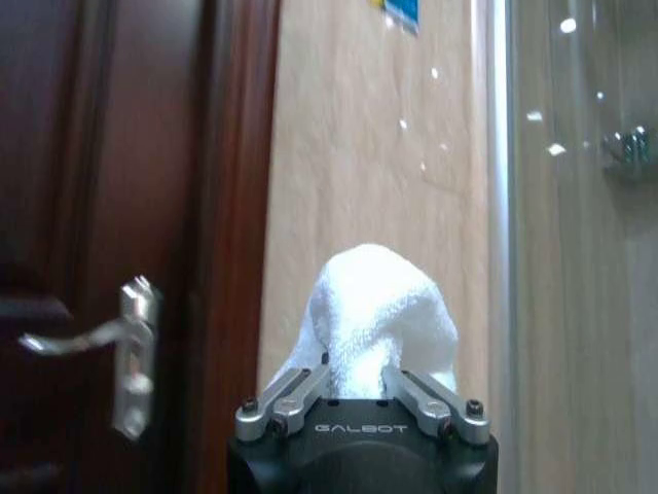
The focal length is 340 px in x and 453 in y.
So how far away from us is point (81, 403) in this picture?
0.409 m or so.
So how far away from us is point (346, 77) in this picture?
0.539 m or so.
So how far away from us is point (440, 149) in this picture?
0.652 m or so.
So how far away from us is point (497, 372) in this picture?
0.680 m or so.
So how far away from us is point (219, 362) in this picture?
0.386 m or so.
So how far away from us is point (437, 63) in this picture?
0.666 m or so.
